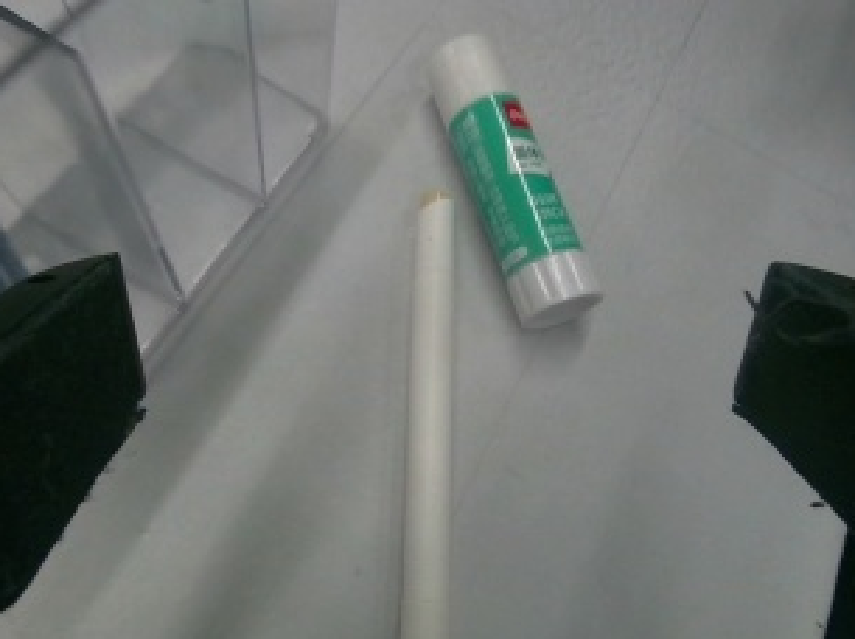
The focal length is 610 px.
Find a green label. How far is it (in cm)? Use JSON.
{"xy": [514, 180], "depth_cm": 18.0}
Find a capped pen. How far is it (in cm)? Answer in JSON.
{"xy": [430, 421], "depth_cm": 16.6}
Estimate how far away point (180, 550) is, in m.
0.15
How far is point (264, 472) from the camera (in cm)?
16.4
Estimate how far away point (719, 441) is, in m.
0.19
